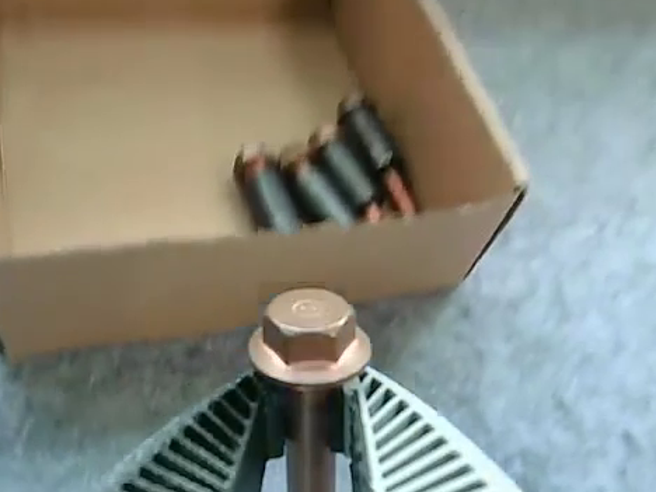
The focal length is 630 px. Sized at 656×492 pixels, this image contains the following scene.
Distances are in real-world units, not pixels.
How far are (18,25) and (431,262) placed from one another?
8.45 inches

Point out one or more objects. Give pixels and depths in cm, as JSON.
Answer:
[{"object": "open brown cardboard box", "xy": [229, 283], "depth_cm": 20.2}]

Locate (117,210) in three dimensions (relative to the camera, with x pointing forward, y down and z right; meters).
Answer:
(0.259, -0.014, -0.086)

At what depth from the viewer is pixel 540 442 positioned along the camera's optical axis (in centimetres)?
23.8

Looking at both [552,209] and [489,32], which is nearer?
[552,209]

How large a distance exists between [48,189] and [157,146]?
0.161 feet

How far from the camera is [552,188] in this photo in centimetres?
31.0

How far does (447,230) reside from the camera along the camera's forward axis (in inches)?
8.60

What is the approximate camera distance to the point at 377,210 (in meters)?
0.264

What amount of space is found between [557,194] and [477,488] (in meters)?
0.245

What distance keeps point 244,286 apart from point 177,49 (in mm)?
152

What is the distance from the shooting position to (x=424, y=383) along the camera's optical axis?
24.1 cm

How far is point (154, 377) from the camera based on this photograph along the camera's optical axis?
224 mm

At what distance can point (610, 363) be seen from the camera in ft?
0.864

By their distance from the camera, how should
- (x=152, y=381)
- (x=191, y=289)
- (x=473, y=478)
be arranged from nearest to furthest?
(x=473, y=478) → (x=191, y=289) → (x=152, y=381)

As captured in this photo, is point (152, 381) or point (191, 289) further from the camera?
point (152, 381)

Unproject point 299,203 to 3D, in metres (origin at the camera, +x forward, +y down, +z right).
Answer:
(0.259, -0.017, -0.012)

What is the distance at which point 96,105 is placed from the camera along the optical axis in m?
0.281
